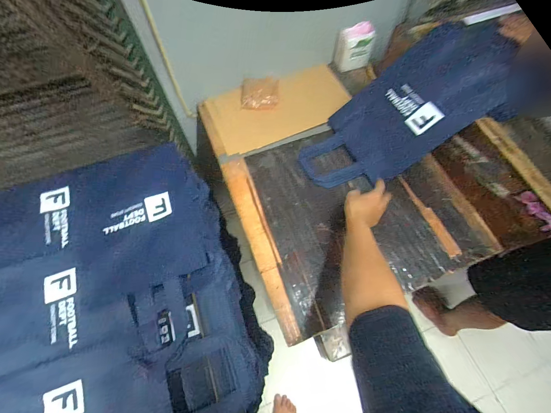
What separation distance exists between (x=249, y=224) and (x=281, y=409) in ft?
3.034

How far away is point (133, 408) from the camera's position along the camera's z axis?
46.2 centimetres

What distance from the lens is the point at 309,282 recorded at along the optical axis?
594 mm

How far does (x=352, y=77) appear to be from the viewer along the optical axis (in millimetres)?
856

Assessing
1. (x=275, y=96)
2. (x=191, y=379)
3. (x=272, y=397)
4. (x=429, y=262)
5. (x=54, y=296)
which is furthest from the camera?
(x=272, y=397)

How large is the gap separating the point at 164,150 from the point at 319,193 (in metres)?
0.416

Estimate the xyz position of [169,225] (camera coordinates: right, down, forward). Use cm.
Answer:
(-23.6, 4.3, 61.4)

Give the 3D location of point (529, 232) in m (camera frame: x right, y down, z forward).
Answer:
(0.523, 0.054, 0.565)

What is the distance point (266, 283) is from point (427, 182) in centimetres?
49.2

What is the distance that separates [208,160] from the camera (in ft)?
3.152

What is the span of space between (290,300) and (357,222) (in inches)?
8.68

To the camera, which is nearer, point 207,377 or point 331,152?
point 207,377

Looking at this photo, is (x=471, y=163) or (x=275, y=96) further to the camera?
(x=275, y=96)

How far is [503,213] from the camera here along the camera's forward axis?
58.6cm

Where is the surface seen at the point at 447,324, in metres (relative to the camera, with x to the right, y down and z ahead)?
(0.799, 0.552, 1.280)

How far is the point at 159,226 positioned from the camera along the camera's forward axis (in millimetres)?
608

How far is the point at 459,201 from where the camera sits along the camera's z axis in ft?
2.161

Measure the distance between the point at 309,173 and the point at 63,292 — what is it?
59.3 centimetres

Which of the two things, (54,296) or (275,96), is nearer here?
(54,296)

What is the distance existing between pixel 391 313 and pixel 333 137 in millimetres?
523

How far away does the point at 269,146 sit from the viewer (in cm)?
74.2

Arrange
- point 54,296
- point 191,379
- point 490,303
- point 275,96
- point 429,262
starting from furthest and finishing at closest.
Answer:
point 490,303
point 275,96
point 429,262
point 54,296
point 191,379

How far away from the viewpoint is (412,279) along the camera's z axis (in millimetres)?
600
